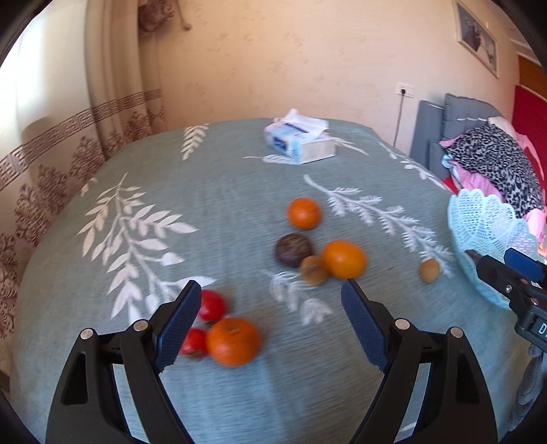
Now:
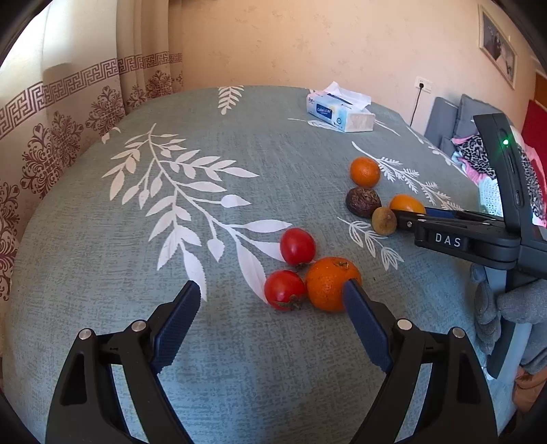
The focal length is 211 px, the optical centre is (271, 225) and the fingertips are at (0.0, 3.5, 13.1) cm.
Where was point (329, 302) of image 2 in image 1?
[223, 359]
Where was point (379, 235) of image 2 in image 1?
[308, 285]
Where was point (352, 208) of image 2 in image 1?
[280, 259]
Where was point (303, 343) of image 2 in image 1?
[206, 388]
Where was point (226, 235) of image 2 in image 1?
[160, 292]
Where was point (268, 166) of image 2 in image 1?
[208, 218]
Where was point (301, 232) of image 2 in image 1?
[209, 294]
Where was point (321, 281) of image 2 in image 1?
[212, 343]
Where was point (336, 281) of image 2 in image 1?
[224, 343]
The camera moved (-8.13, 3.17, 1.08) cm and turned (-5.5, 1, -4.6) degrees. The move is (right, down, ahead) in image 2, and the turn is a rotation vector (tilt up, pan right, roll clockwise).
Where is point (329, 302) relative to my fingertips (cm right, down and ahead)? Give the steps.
In image 1: (223, 359)
Lens distortion: too large to triangulate
Depth by eye ≈ 12.2 cm
Right of the camera ≈ 3.6 cm
Down from the camera ≈ 4.8 cm
Offset = (right, down, depth) - fingertips = (3.6, 4.8, 12.2) - (0.0, 3.5, 13.1) = (3.6, 1.3, -0.9) cm
Between the fingers? maybe
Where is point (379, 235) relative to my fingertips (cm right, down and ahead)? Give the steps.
In image 1: (308, 285)
Lens distortion: too large to triangulate
Depth by eye ≈ 19.0 cm
Right of the camera ≈ 10.8 cm
Down from the camera ≈ 1.0 cm
Offset = (right, down, depth) - fingertips = (10.8, 1.0, 19.0) - (0.0, 3.5, 13.1) = (10.8, -2.5, 5.9) cm
Between the fingers? no
